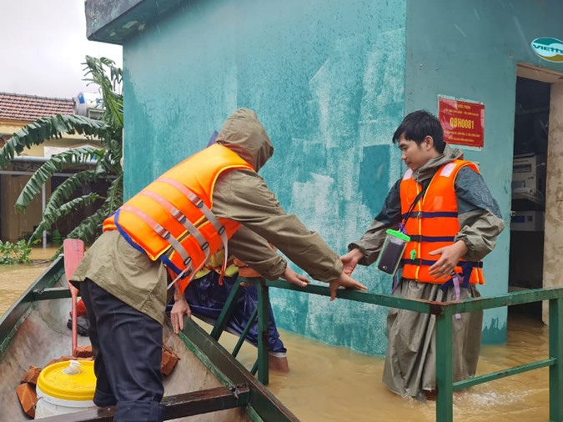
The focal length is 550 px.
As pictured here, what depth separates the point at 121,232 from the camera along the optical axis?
6.99 feet

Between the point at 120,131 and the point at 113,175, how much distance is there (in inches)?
45.6

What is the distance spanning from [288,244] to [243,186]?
1.05 ft

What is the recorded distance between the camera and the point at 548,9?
5.00 meters

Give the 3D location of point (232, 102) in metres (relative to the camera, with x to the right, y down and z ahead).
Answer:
(-0.55, -1.20, 6.17)

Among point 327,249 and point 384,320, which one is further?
point 384,320

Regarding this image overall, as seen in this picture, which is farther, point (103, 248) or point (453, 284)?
point (453, 284)

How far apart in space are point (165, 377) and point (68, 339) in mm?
1150

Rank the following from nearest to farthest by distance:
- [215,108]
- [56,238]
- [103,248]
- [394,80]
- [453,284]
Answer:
[103,248] < [453,284] < [394,80] < [215,108] < [56,238]

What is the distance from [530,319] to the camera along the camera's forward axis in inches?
242

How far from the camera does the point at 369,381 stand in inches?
155

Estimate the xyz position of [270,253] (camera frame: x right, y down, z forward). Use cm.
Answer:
(-5, 20, 255)

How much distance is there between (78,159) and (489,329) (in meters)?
8.57

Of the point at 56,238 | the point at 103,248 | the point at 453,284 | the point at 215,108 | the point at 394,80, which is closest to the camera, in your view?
the point at 103,248

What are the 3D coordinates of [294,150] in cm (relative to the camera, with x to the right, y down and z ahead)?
(13, -58, 529)

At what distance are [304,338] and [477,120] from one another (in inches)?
96.2

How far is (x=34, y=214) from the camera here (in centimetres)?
1667

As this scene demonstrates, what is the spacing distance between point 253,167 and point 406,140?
1228 mm

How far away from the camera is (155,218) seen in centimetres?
211

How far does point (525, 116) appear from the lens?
650cm

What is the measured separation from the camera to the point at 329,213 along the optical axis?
16.0 feet

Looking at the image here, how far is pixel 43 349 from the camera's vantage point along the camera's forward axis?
11.8ft
